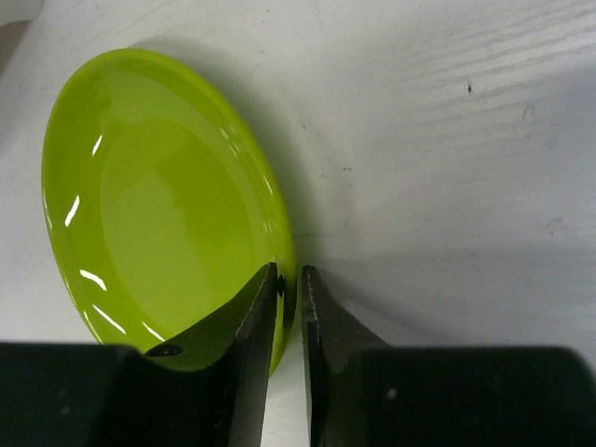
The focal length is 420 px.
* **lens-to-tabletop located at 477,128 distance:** 4 in
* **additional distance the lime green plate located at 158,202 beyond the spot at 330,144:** 2 in
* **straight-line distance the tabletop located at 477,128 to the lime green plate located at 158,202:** 5 in
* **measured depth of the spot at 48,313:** 11 in
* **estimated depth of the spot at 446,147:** 5 in
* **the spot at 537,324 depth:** 4 in
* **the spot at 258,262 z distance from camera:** 6 in
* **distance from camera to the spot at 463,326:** 5 in
